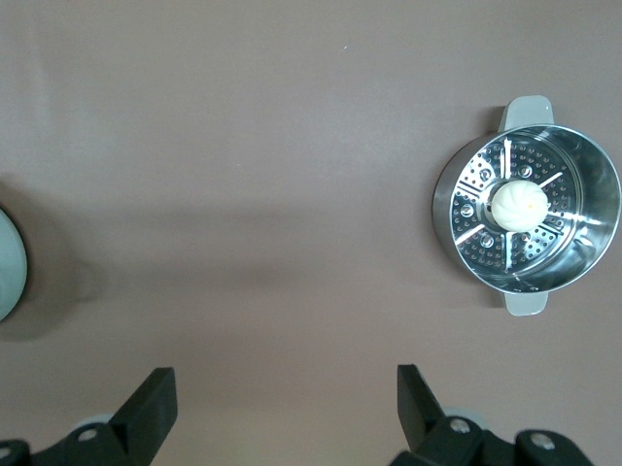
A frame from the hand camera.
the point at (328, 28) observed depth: 21.0 inches
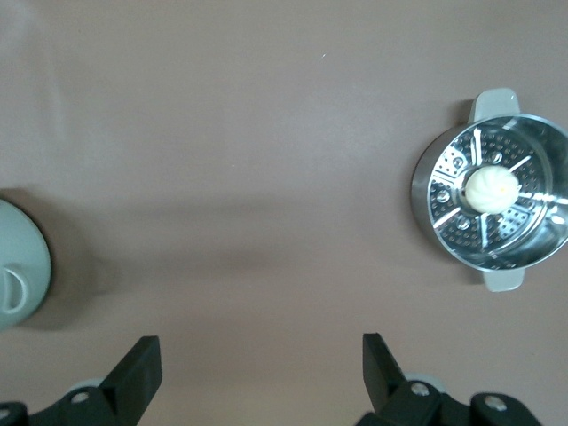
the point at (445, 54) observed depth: 21.3 inches
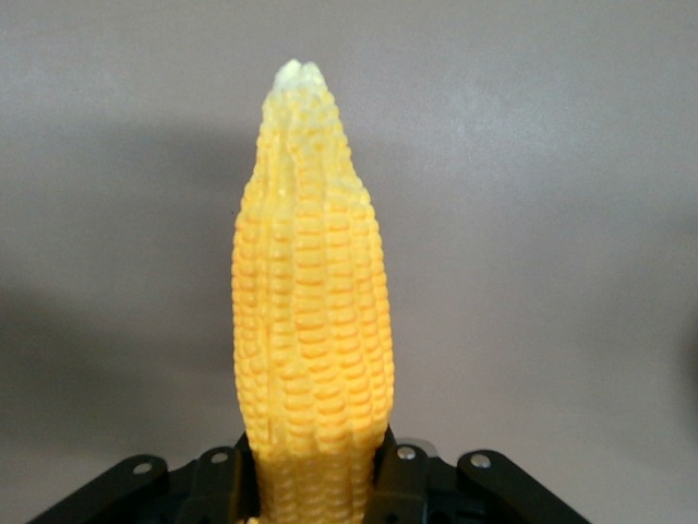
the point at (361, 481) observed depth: 4.7 inches
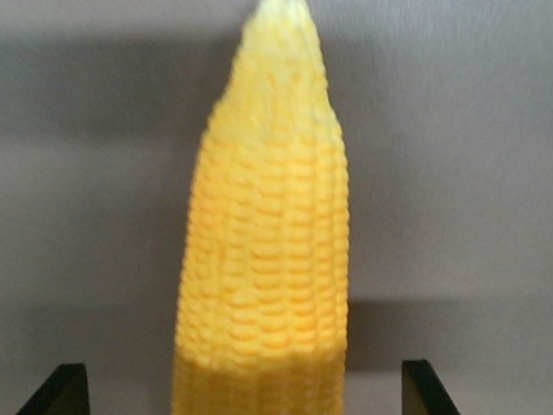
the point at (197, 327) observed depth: 5.5 inches
